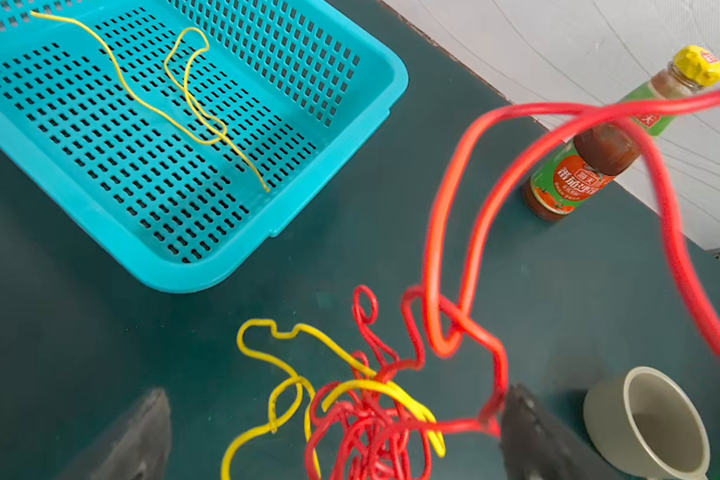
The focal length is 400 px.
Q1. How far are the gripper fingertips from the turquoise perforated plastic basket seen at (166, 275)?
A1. approx. 13.0 centimeters

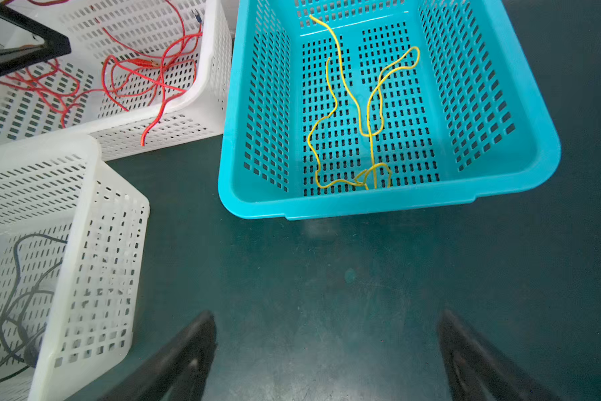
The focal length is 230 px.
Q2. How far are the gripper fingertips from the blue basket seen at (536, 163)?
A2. approx. 17.2 centimeters

